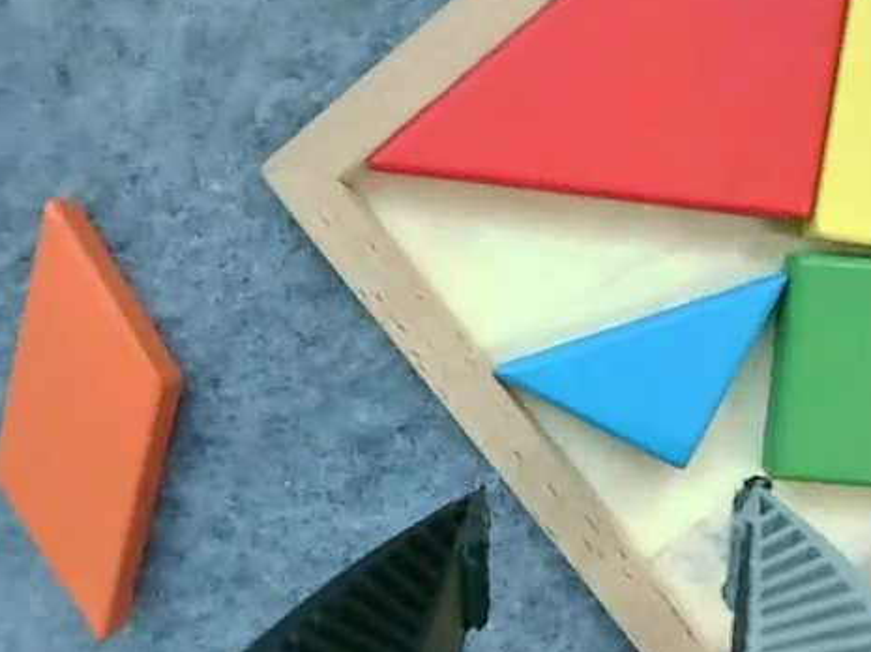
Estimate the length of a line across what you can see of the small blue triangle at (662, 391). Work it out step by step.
Real size: about 2.4 cm
Endpoints: (639, 319), (686, 463)
Apparent size = sqrt((686 - 639)^2 + (463 - 319)^2) = 151 px
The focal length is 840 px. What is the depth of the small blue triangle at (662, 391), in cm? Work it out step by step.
Depth = focal length * real size / apparent size = 840 * 2.4 / 151 = 13.4 cm
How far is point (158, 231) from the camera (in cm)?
14.3
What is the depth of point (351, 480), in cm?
14.7
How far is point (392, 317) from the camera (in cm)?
13.8
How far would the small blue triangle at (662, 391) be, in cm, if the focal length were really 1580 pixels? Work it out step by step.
Depth = focal length * real size / apparent size = 1580 * 2.4 / 151 = 25.1 cm
